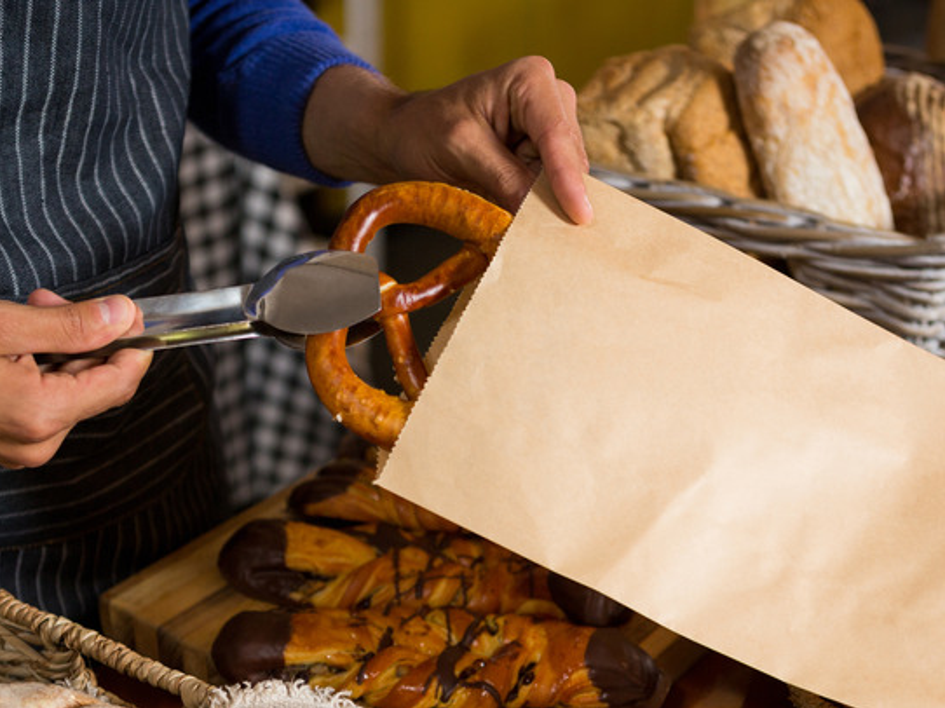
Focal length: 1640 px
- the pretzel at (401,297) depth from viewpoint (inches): 31.2
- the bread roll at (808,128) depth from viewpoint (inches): 41.7
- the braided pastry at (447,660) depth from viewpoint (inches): 34.9
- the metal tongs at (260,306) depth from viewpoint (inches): 29.3
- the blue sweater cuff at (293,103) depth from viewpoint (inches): 40.8
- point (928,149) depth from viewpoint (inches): 42.8
